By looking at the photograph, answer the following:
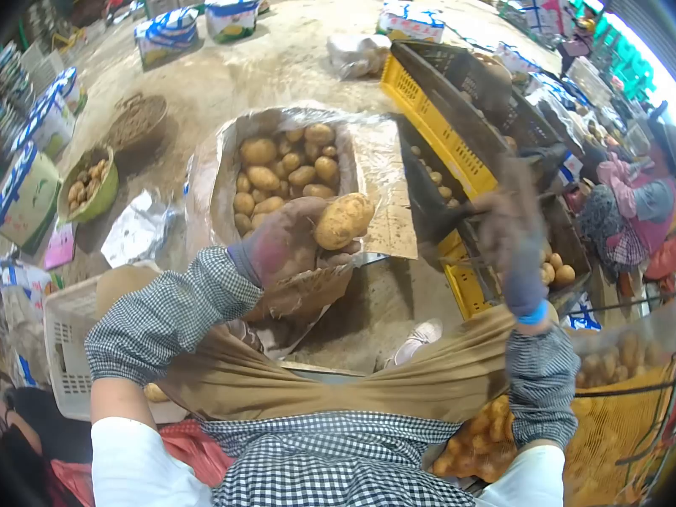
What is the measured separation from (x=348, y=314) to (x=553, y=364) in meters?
0.624

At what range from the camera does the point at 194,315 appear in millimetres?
255

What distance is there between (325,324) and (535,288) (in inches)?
24.75

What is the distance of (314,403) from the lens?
372 millimetres

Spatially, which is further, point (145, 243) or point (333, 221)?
point (145, 243)

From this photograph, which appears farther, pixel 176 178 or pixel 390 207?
pixel 176 178

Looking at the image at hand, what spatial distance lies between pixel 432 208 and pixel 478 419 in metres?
0.636

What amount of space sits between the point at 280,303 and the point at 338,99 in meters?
1.007

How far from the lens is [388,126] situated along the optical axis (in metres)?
0.709

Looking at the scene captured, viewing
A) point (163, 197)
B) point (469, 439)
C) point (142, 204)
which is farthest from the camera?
point (163, 197)

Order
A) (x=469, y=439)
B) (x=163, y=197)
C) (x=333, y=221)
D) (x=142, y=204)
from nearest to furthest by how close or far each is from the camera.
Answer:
1. (x=333, y=221)
2. (x=469, y=439)
3. (x=142, y=204)
4. (x=163, y=197)

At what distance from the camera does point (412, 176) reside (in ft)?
2.468

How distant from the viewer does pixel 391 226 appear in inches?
23.94

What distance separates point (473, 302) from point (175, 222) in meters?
1.064

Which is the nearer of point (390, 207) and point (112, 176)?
point (390, 207)

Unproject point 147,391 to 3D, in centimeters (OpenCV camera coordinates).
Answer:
(-56.4, 41.3, 53.4)

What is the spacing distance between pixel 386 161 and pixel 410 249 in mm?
265

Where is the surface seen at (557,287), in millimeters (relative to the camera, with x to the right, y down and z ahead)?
(896, 149, 774)

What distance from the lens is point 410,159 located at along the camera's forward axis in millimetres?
754

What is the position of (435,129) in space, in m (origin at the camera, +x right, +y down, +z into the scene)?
(0.308, -0.392, 0.716)

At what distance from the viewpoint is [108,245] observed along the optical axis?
0.716 meters

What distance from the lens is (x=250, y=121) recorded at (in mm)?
686

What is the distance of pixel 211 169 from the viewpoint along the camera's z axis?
1.935ft
